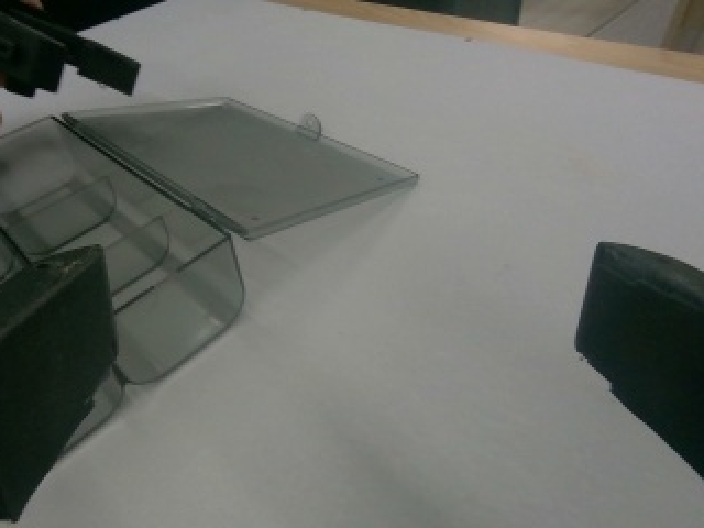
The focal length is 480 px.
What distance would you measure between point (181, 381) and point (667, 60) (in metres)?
0.434

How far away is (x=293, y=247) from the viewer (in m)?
0.241

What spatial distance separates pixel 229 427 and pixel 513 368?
0.357 ft

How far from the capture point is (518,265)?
227 mm

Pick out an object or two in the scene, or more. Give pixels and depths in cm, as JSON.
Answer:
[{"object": "tray", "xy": [174, 300], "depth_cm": 17.3}]

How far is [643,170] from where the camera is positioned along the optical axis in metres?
0.275

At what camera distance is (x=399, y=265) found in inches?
9.03

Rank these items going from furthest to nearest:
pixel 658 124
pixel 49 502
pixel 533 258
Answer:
pixel 658 124
pixel 533 258
pixel 49 502

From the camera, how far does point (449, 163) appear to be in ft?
0.946

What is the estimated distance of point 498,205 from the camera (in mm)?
258

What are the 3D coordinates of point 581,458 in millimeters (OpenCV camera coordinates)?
(74, 64, 162)

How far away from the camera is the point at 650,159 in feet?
0.924

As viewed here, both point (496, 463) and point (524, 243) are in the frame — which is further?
point (524, 243)

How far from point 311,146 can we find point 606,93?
20.6 cm

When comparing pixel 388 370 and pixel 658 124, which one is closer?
pixel 388 370

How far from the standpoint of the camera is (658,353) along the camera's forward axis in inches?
2.93

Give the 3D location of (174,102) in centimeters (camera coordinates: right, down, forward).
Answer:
(-14.2, -13.0, 37.2)

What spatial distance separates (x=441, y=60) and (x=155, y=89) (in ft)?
0.788
